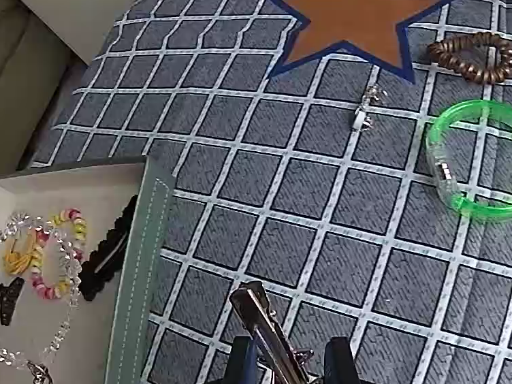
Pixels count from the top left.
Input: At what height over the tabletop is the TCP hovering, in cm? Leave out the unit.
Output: 10.1
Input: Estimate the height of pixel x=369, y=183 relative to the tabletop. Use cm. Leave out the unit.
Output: 0.0
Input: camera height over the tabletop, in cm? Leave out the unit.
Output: 23.0
